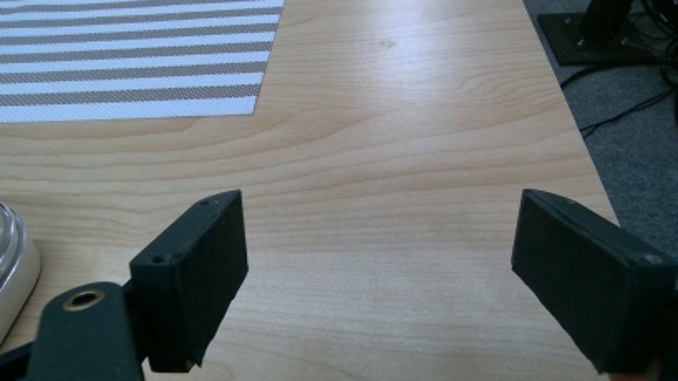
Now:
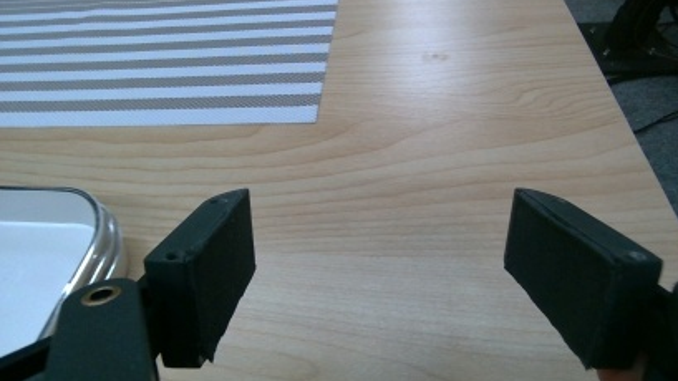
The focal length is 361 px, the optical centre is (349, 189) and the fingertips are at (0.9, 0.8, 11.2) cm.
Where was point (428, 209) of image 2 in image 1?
[361, 201]
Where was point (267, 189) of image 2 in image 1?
[197, 184]
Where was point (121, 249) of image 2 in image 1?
[25, 251]
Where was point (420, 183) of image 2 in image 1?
[355, 174]
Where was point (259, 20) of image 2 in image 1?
[202, 9]
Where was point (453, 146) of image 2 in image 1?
[392, 135]
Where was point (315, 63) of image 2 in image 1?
[258, 53]
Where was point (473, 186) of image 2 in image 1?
[409, 176]
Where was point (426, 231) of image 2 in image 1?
[358, 224]
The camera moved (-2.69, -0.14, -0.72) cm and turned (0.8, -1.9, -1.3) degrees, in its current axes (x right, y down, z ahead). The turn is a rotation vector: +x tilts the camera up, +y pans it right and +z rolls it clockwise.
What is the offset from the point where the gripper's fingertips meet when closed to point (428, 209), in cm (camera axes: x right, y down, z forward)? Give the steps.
In image 1: (361, 201)
Lens distortion: small
Corrected for the turn = (361, 201) rotated by (-0.8, 1.9, 1.3) degrees = (373, 206)
Shift in x = 373 − 428 = -55 px
Pixels from centre = 373 − 349 = 24 px
Depth = (focal length × move right − pixels from centre × move ahead) ÷ shift = (361 × (-2.69) − 24 × (-0.72)) ÷ (-55) = (-971.09 − (-17.28)) ÷ (-55) = -953.81 ÷ (-55) = 17.3 cm
Right of the camera = (x − centre x) × depth ÷ focal length = (428 − 349) × 17.3 ÷ 361 = 3.8 cm
Down from the camera = (y − centre y) × depth ÷ focal length = (209 − 189) × 17.3 ÷ 361 = 1.0 cm
From the fingertips = (right, down, depth) − fingertips = (3.8, 1.0, 17.3) − (0.9, 0.8, 11.2) = (2.9, 0.2, 6.1) cm
Between the fingers? no
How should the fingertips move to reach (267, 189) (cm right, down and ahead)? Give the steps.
In image 1: (197, 184)
Lens distortion: small
Corrected for the turn = (197, 184) rotated by (-0.8, 1.9, 1.3) degrees = (211, 186)
Shift in x = 211 − 267 = -56 px
Pixels from centre = 211 − 349 = -138 px
Depth = (focal length × move right − pixels from centre × move ahead) ÷ shift = (361 × (-2.69) − (-138) × (-0.72)) ÷ (-56) = (-971.09 − 99.36) ÷ (-56) = -1070.45 ÷ (-56) = 19.1 cm
Right of the camera = (x − centre x) × depth ÷ focal length = (267 − 349) × 19.1 ÷ 361 = -4.3 cm
Down from the camera = (y − centre y) × depth ÷ focal length = (189 − 189) × 19.1 ÷ 361 = 0.0 cm
From the fingertips = (right, down, depth) − fingertips = (-4.3, 0.0, 19.1) − (0.9, 0.8, 11.2) = (-5.2, -0.8, 7.9) cm
Between the fingers? no
